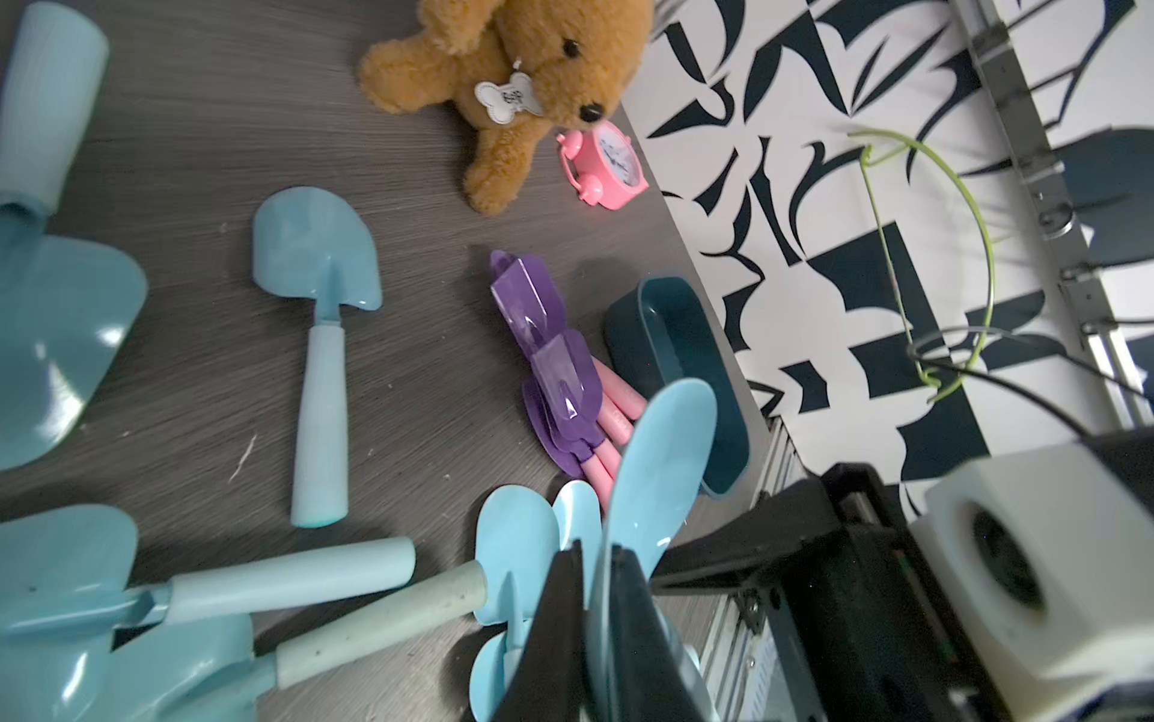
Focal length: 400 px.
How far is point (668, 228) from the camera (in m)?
0.716
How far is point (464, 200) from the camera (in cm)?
37.6
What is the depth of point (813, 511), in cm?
14.2
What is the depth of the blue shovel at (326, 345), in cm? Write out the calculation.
True size ~ 17.8 cm
Edge pixels: (303, 187), (347, 481)
Size in pixels = sqrt((347 - 303)**2 + (481 - 187)**2) = 297 px
Distance = focal length * true size / size in pixels = 400 * 17.8 / 297 = 24.0 cm
